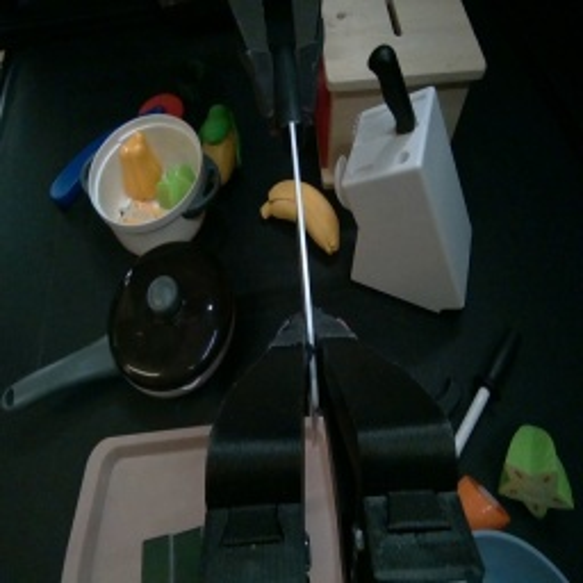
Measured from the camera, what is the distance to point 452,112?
14.68 inches

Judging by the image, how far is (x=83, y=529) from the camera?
0.28 meters

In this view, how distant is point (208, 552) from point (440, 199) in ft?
0.91

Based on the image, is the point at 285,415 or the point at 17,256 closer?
the point at 285,415

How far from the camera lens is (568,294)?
36.5 centimetres

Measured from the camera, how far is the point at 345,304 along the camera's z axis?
364 mm

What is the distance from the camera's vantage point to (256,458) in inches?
2.81

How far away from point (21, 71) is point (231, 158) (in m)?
0.40

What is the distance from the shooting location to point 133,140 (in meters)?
0.37

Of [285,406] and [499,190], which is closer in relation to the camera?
[285,406]

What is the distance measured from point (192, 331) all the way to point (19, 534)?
184 millimetres

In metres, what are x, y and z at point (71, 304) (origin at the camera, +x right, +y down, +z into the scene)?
(-0.232, 0.009, 0.376)

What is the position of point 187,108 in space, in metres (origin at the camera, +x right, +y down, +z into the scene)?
(-0.145, -0.195, 0.504)

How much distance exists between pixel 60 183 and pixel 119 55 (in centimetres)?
23.2

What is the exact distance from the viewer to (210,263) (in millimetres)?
325

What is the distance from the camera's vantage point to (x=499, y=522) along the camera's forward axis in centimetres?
24.4

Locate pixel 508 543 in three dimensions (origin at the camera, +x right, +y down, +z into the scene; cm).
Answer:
(14.1, 12.1, 22.8)

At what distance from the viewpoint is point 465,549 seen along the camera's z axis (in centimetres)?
6.5

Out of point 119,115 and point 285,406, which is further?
point 119,115

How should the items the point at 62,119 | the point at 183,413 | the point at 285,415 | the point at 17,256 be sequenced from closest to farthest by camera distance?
the point at 285,415, the point at 183,413, the point at 17,256, the point at 62,119

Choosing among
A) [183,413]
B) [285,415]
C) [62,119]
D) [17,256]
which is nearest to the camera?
[285,415]

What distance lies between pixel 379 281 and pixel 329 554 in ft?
0.61
